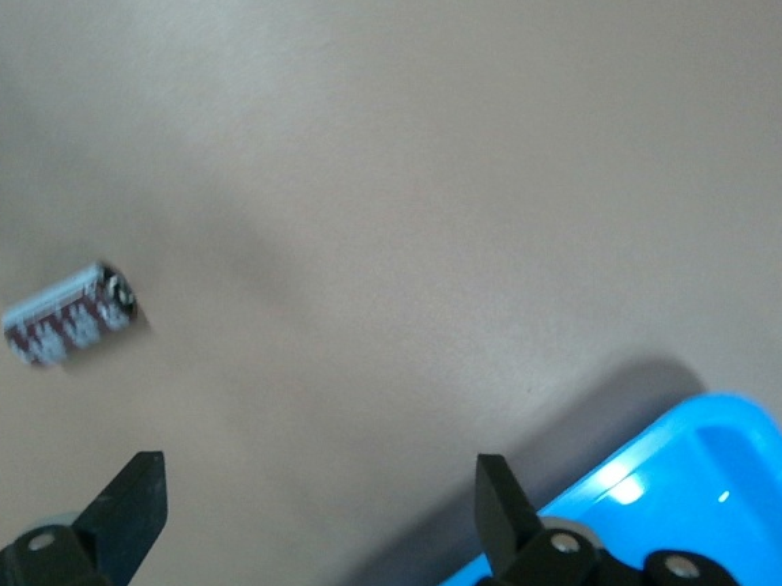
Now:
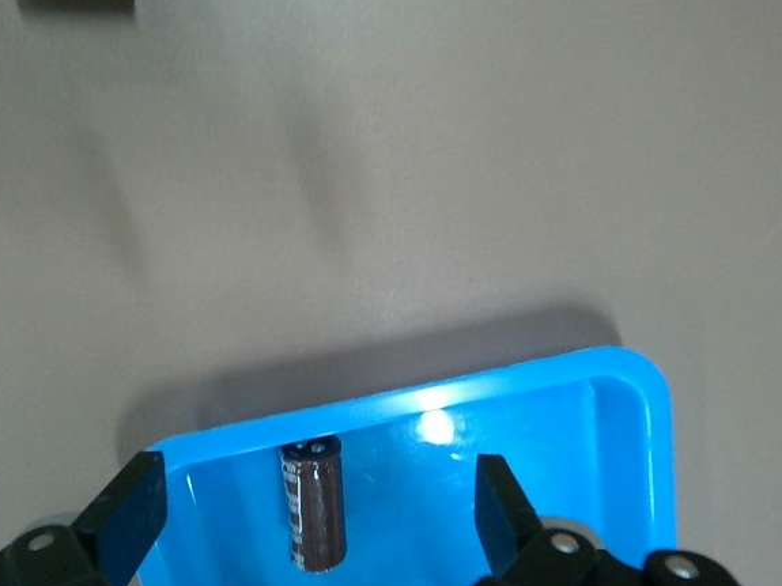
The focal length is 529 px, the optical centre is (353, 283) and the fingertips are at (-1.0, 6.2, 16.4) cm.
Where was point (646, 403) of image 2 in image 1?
[753, 436]
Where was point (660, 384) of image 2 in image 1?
[755, 412]
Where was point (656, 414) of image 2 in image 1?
[768, 441]
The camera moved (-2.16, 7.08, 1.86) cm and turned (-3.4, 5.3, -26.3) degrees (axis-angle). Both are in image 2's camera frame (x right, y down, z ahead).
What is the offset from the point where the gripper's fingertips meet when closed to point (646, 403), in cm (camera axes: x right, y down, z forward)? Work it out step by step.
Same point in image 1: (753, 436)
Lens distortion: small
Corrected for the turn = (753, 436) rotated by (3.4, -5.3, 26.3) degrees = (583, 534)
Disparity in y = 534 - 403 = 131 px
Pixels from centre = 534 - 283 = 251 px
Depth = (focal length * move down - pixels from centre * move ahead) / disparity = (529 * 7.08 - 251 * 1.86) / 131 = (3745.32 - 466.86) / 131 = 3278.46 / 131 = 25.0 cm
Right of the camera ≈ 14.0 cm
Down from the camera ≈ 5.7 cm
Offset = (right, down, depth) - fingertips = (14.0, 5.7, 25.0) - (-1.0, 6.2, 16.4) = (15.0, -0.5, 8.6) cm
Is that point where the fingertips would close? no
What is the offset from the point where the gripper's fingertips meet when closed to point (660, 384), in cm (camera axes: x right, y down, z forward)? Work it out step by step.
Same point in image 1: (755, 412)
Lens distortion: small
Corrected for the turn = (755, 412) rotated by (3.4, -5.3, 26.3) degrees = (595, 515)
Disparity in y = 515 - 384 = 131 px
Pixels from centre = 515 - 283 = 232 px
Depth = (focal length * move down - pixels from centre * move ahead) / disparity = (529 * 7.08 - 232 * 1.86) / 131 = (3745.32 - 431.52) / 131 = 3313.8 / 131 = 25.3 cm
Right of the camera = (x - centre x) * depth / focal length = (660 - 353) * 25.3 / 529 = 14.7 cm
Down from the camera = (y - centre y) * depth / focal length = (384 - 283) * 25.3 / 529 = 4.8 cm
Offset = (right, down, depth) - fingertips = (14.7, 4.8, 25.3) - (-1.0, 6.2, 16.4) = (15.7, -1.4, 8.9) cm
Is that point where the fingertips would close? no
